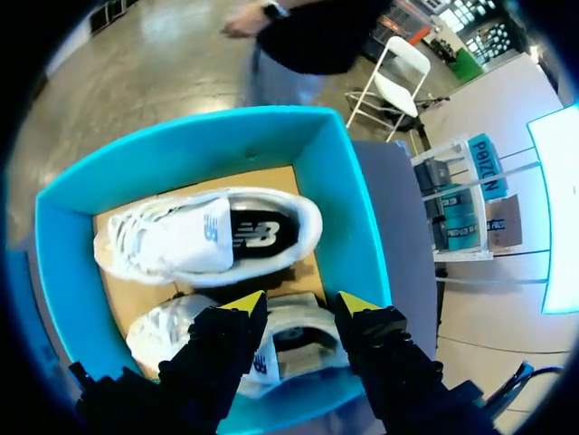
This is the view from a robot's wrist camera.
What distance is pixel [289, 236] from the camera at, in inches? About 6.9in.
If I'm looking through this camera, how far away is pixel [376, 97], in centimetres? About 155.7cm.
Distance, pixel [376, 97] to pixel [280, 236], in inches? About 81.4in.
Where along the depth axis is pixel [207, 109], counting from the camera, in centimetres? About 101.3cm.
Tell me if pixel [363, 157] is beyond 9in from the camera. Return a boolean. True
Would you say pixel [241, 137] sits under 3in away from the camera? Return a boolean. False
